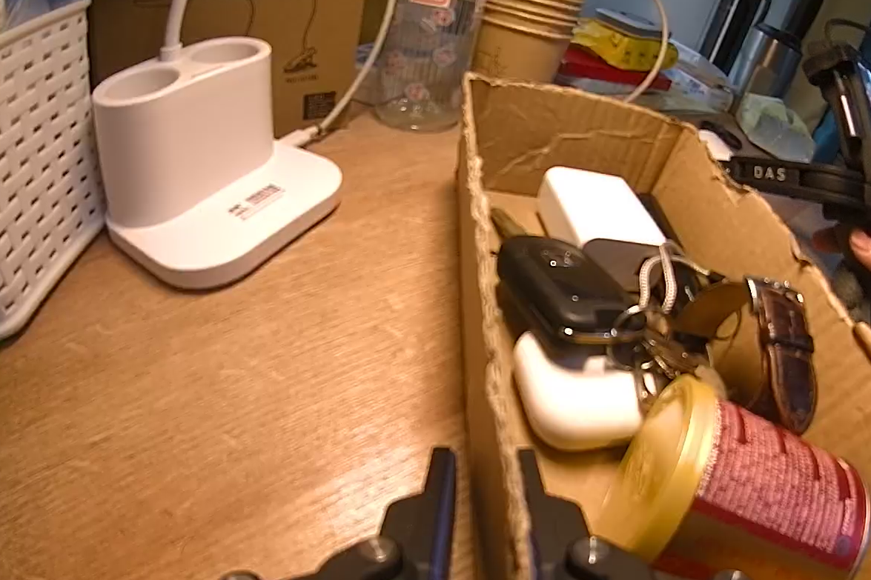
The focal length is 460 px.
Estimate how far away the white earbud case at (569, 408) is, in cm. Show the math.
Physical size ≈ 3.0 cm
Opposite edges: (556, 450), (587, 358)
Size in pixels = √((587 − 556)² + (450 − 358)²) = 97 px
Distance from the camera = focal length × physical size / size in pixels = 460 × 3.0 / 97 = 14.2 cm
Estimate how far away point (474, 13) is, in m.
0.22
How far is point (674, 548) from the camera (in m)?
0.09
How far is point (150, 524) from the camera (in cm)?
9.9
